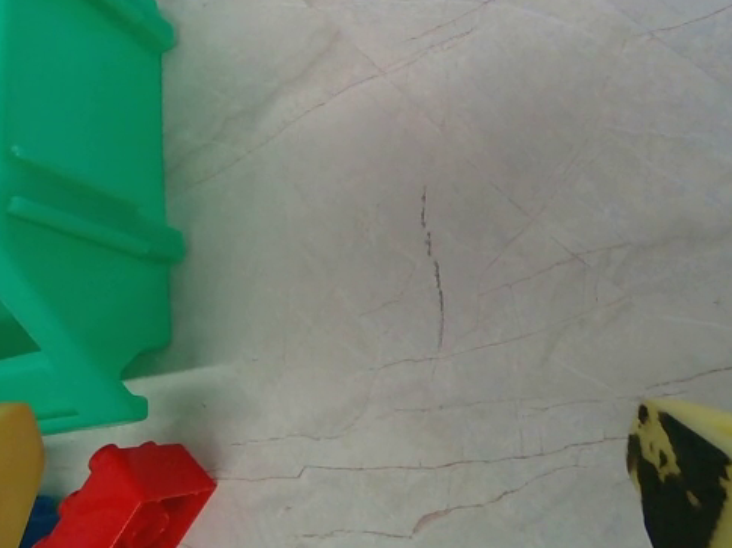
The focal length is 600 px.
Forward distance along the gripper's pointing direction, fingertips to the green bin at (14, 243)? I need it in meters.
0.05
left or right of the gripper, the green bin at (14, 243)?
left
